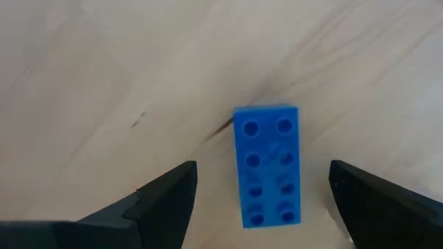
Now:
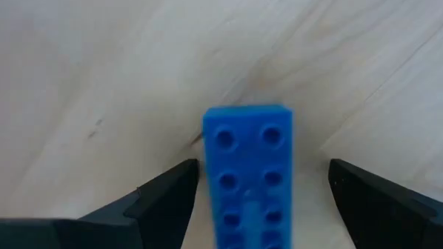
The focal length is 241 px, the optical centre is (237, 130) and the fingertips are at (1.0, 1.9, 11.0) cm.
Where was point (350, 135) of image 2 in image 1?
[340, 132]
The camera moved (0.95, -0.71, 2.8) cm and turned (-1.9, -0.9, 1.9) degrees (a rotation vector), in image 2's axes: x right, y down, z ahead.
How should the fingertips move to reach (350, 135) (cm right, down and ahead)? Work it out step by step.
In image 1: (340, 132)
Lens distortion: small, but the shift is too small to rely on once the turn is undone
Depth ≈ 11.2 cm
Right of the camera = (x − centre x) × depth ÷ focal length = (350 − 237) × 11.2 ÷ 241 = 5.3 cm
Down from the camera = (y − centre y) × depth ÷ focal length = (135 − 130) × 11.2 ÷ 241 = 0.2 cm
From the fingertips = (right, down, depth) − fingertips = (5.3, 0.2, 11.2) − (1.0, 1.9, 11.0) = (4.3, -1.7, 0.2) cm
Is that point where the fingertips would close? maybe
